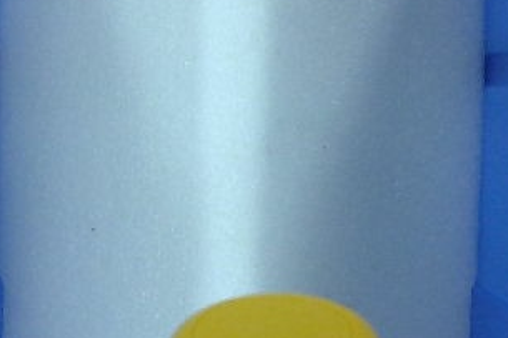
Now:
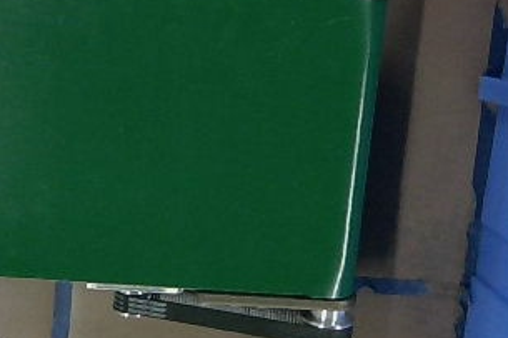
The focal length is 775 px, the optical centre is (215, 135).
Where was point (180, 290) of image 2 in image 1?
out of view
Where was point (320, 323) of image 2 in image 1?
out of view
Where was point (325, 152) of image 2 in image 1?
out of view
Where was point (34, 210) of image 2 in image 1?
out of view
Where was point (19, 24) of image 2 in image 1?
out of view
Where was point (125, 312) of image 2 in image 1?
out of view
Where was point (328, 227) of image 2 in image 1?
out of view
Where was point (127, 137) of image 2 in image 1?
out of view
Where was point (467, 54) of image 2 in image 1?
out of view
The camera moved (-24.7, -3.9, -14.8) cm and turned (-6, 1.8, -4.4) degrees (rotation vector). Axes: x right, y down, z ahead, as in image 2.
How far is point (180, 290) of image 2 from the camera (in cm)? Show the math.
Same point in image 1: out of view, so can't triangulate
Depth by eye ≈ 38.1 cm
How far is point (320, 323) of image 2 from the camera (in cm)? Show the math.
Same point in image 1: out of view, so can't triangulate
Depth by eye ≈ 38.7 cm
